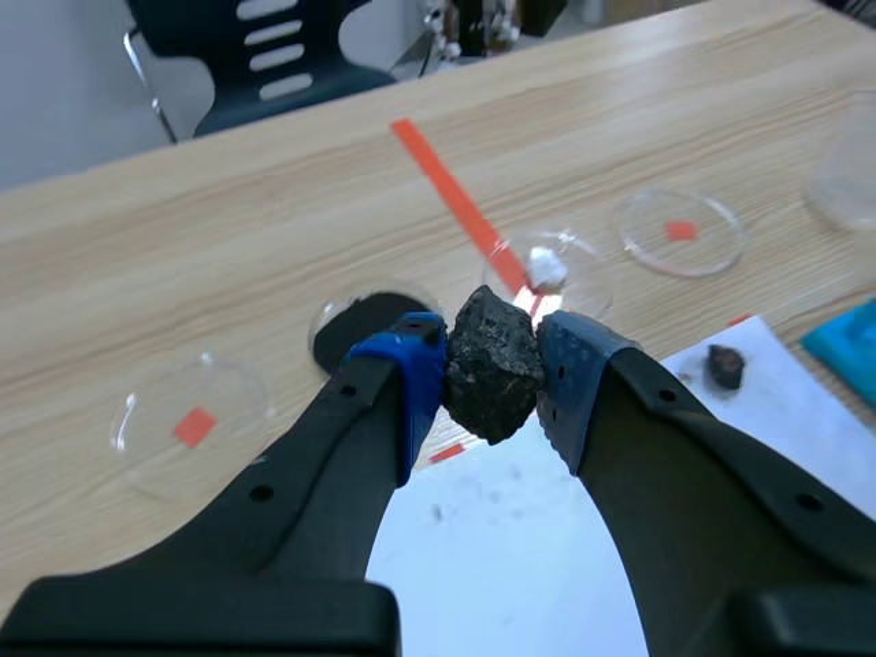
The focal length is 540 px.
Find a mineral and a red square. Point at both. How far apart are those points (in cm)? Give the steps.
Mineral: at (492, 397), depth ≈ 12.5 cm
Red square: at (193, 429), depth ≈ 31.9 cm
Offset across the image ≈ 16.5 cm
Depth offset = 31.9 − 12.5 = 19.4 cm
Total distance = √(offset across the image² + depth offset²) = √(16.5² + 19.4²) = 25.5 cm
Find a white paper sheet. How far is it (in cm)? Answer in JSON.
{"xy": [548, 576], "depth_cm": 26.7}
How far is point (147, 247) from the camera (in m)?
0.412
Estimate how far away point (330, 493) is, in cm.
8.0
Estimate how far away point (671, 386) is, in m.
0.096
